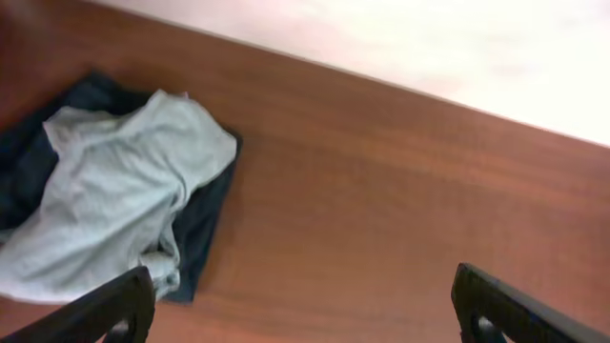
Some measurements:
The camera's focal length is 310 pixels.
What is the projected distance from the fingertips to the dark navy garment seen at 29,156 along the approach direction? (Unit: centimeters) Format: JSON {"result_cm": 25.3}
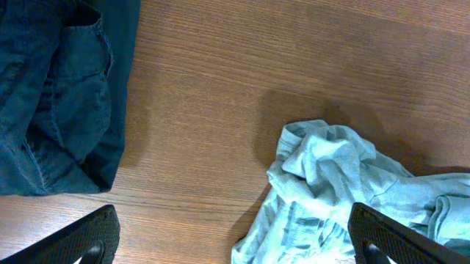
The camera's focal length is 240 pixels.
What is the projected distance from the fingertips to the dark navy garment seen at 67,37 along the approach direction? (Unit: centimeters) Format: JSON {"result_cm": 13.1}
